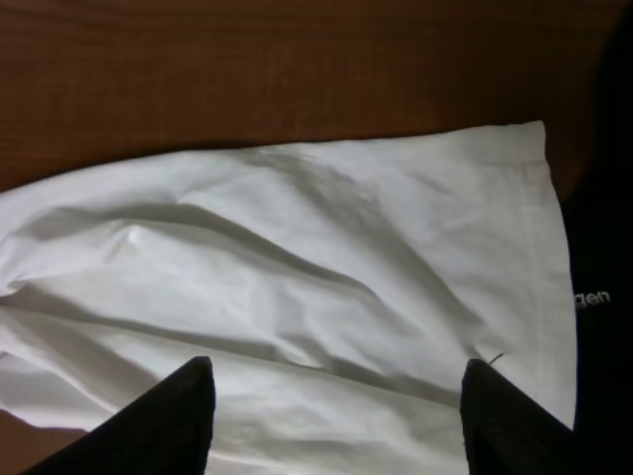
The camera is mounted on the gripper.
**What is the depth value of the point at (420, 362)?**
Roughly 25.3 centimeters.

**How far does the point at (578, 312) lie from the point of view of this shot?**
It's 22.8 centimeters away.

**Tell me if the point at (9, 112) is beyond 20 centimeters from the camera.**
Yes

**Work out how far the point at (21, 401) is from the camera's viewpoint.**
Roughly 28.0 centimeters from the viewpoint.

